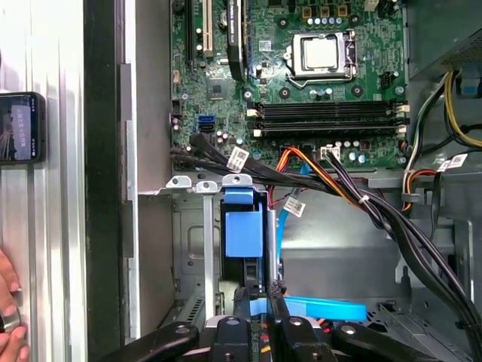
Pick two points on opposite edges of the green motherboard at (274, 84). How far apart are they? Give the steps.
Real span ≈ 24.3 cm
Opposite edges: (172, 84), (404, 84)
Span in pixels = 404 - 172 = 232 px
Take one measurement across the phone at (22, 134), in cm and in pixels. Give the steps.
Real span ≈ 7.9 cm
Opposite edges: (22, 92), (22, 163)
Span in pixels = 163 - 92 = 71 px
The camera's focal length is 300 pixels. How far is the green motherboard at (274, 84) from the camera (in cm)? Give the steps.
Distance = focal length · real span / span in pixels = 300 · 24.3 / 232 = 31.4 cm
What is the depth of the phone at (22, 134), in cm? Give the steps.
Distance = focal length · real span / span in pixels = 300 · 7.9 / 71 = 33.4 cm
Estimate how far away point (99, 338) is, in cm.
15.7
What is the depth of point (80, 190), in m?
0.339
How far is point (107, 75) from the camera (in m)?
0.159
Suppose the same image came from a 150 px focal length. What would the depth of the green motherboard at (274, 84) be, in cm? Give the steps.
Distance = focal length · real span / span in pixels = 150 · 24.3 / 232 = 15.7 cm
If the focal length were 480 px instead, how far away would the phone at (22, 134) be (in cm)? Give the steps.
Distance = focal length · real span / span in pixels = 480 · 7.9 / 71 = 53.4 cm
